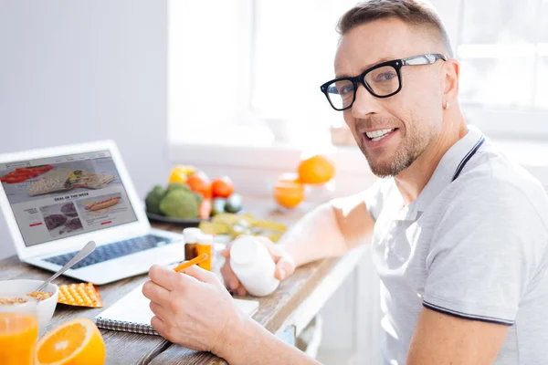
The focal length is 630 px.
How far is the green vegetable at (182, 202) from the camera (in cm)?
177.4
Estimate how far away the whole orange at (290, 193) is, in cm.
195.0
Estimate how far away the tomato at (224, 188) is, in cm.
196.5
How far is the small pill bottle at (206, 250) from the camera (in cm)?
131.6
